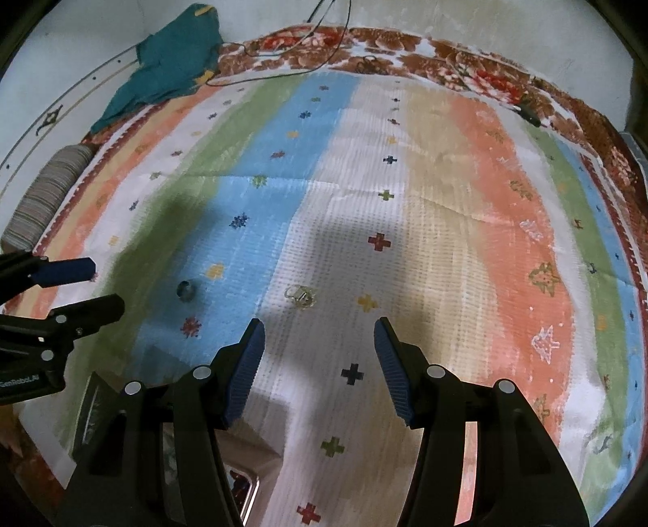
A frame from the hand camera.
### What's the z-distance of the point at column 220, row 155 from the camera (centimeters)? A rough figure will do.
31 cm

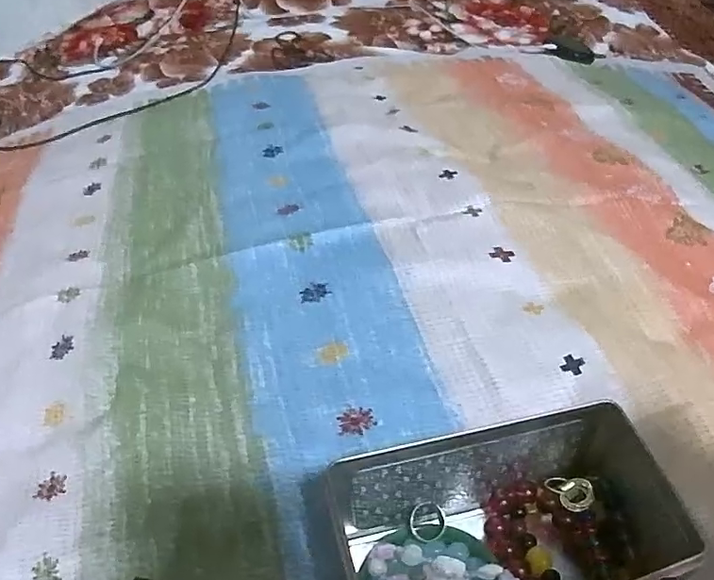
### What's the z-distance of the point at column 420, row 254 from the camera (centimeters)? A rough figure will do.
44 cm

